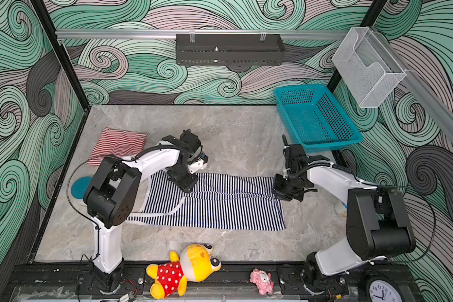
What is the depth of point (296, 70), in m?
1.126
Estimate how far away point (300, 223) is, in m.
0.871
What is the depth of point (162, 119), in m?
1.184
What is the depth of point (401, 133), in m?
0.804
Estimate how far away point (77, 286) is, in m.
0.736
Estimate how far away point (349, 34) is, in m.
0.917
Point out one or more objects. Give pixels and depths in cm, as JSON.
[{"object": "small pink plush toy", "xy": [262, 279], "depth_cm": 71.9}, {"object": "black perforated metal shelf", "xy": [196, 49], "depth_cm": 97.0}, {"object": "yellow plush toy red dress", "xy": [197, 261], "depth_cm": 72.1}]
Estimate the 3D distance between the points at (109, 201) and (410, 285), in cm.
92.3
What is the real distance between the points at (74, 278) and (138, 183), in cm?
46.2
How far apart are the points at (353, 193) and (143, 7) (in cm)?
86.5
